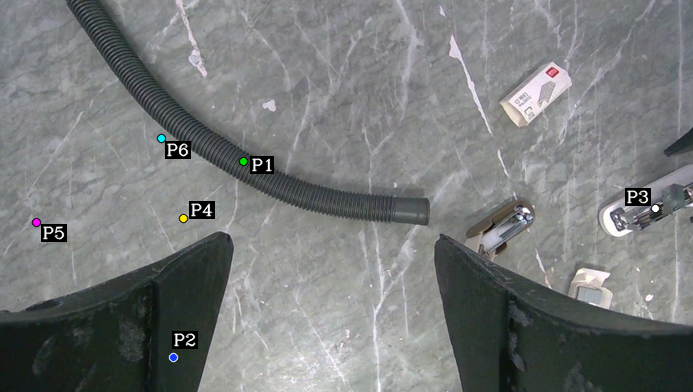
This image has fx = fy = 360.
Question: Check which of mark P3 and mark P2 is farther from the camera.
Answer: Mark P3

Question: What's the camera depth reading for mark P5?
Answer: 33.5 cm

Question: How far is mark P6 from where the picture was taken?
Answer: 33.5 cm

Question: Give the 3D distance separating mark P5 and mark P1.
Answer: 20.8 cm

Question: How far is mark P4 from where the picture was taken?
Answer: 33.6 cm

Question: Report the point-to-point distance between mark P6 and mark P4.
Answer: 7.7 cm

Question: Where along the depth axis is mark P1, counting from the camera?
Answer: 31.5 cm

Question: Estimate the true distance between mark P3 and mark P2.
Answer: 38.6 cm

